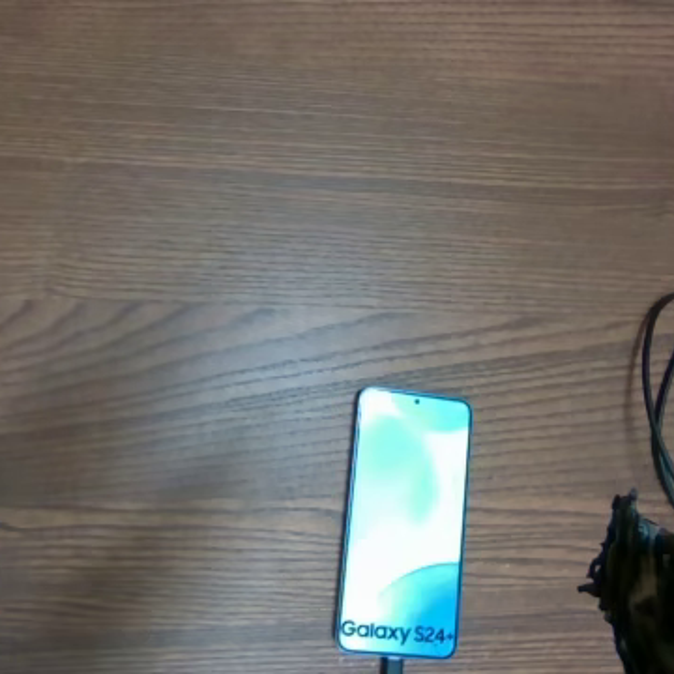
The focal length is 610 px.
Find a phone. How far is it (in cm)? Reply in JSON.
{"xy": [407, 521], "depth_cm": 37.4}
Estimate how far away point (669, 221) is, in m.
0.447
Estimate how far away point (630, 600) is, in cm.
8.7
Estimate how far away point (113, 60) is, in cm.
40.0
